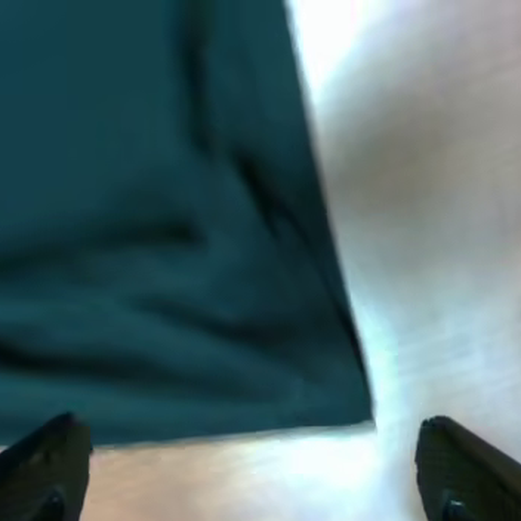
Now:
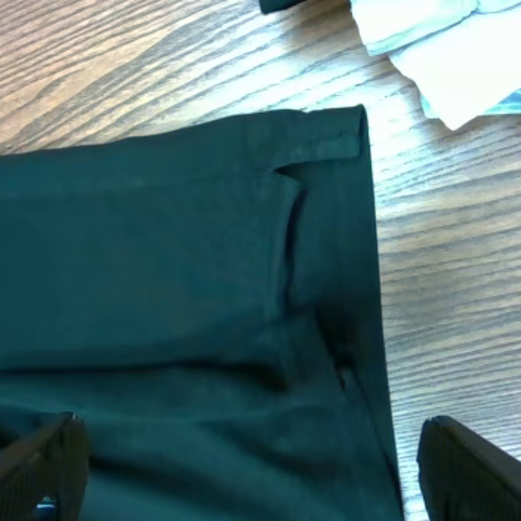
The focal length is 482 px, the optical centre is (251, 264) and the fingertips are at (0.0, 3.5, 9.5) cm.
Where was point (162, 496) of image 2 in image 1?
[106, 384]
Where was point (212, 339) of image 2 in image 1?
[123, 204]
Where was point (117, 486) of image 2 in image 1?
[57, 380]
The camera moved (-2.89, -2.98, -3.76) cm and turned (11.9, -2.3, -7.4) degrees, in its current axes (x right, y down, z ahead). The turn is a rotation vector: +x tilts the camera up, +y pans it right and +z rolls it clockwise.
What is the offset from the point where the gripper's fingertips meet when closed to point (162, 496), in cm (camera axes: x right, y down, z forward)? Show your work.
Match in image 1: (106, 384)
Lens distortion: small
With the camera's turn undone = (106, 384) rotated by (-11.9, 2.3, 7.4) degrees = (95, 475)
Shift in x = 95 - 162 = -67 px
Pixels from centre = 95 - 251 = -156 px
Depth = (focal length * move right - pixels from centre * move ahead) / shift = (482 * (-2.89) - (-156) * (-3.76)) / (-67) = (-1392.98 - 586.56) / (-67) = -1979.54 / (-67) = 29.5 cm
Right of the camera: about -5.6 cm
Down from the camera: about 14.4 cm
From the fingertips = (right, down, depth) - fingertips = (-5.6, 14.4, 29.5) - (0.0, 3.5, 9.5) = (-5.6, 10.9, 20.0) cm
If I closed now, would that point be between the fingertips? no
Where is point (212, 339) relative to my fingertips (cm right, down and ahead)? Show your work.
Match in image 1: (123, 204)
Lens distortion: small
With the camera's turn undone = (123, 204) rotated by (-11.9, 2.3, 7.4) degrees = (147, 290)
Shift in x = 147 - 212 = -65 px
Pixels from centre = 147 - 251 = -104 px
Depth = (focal length * move right - pixels from centre * move ahead) / shift = (482 * (-2.89) - (-104) * (-3.76)) / (-65) = (-1392.98 - 391.04) / (-65) = -1784.02 / (-65) = 27.4 cm
Right of the camera = (x - centre x) * depth / focal length = (212 - 251) * 27.4 / 482 = -2.2 cm
Down from the camera = (y - centre y) * depth / focal length = (339 - 264) * 27.4 / 482 = 4.3 cm
From the fingertips = (right, down, depth) - fingertips = (-2.2, 4.3, 27.4) - (0.0, 3.5, 9.5) = (-2.2, 0.8, 17.9) cm
If I closed now, would that point be between the fingertips? no
